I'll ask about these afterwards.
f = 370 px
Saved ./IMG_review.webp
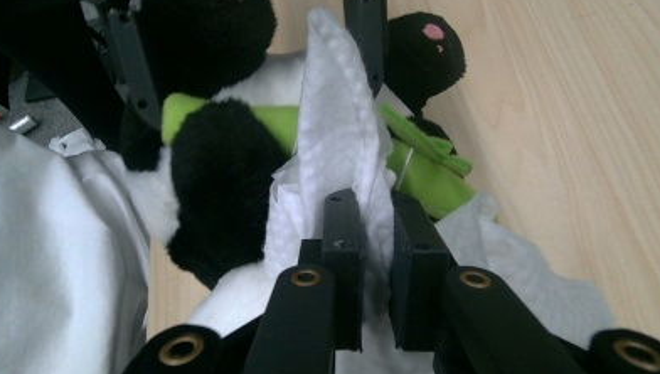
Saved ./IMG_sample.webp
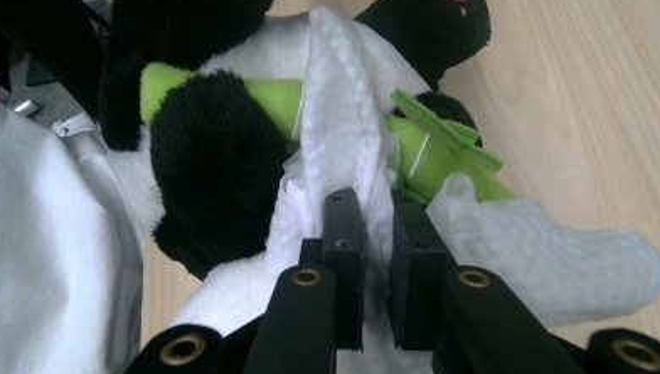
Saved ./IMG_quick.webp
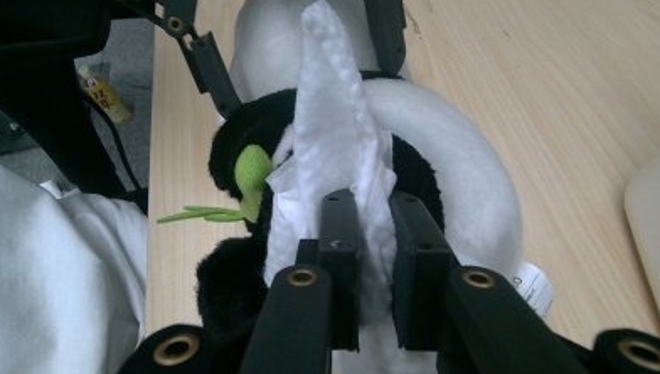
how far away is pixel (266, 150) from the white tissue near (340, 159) 5.3 cm
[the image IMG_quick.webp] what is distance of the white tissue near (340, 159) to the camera 9.7 cm
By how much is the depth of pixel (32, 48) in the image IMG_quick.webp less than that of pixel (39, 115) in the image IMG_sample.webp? 81.2 cm
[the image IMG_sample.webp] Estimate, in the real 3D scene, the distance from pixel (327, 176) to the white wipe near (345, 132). 1.1 cm
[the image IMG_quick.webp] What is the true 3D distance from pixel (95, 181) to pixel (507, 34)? 53.3 cm
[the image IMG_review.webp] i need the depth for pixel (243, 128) 12.0 cm
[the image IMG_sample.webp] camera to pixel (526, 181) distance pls 20.6 cm
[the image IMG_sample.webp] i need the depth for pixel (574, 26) 23.8 cm
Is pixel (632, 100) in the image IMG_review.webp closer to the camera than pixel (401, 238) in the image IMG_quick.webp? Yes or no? No
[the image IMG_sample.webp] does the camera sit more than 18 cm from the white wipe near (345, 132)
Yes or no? No
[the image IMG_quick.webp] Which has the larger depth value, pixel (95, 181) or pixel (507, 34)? Pixel (95, 181)
